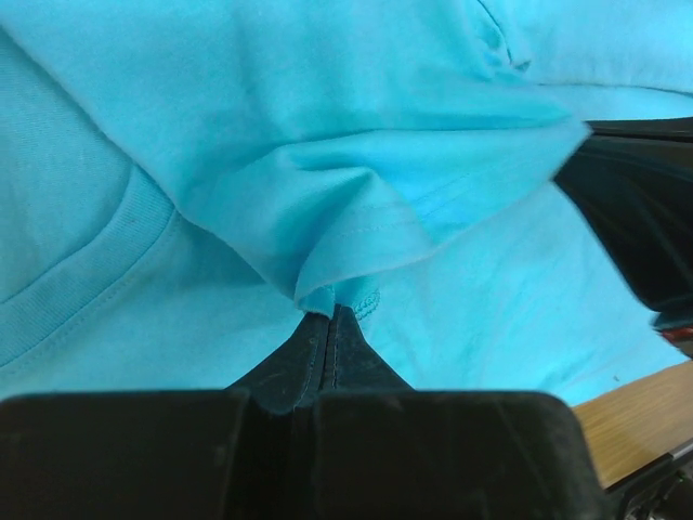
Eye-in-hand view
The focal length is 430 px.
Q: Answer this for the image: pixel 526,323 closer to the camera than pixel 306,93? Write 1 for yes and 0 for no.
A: 0
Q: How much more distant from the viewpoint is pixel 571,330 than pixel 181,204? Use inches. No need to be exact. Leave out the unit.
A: 6
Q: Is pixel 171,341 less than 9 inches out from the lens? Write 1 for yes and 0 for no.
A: 1
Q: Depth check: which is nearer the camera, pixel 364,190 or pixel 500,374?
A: pixel 364,190
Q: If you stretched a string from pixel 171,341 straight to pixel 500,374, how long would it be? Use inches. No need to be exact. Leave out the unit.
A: 8
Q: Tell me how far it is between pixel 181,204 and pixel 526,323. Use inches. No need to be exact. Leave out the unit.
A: 9
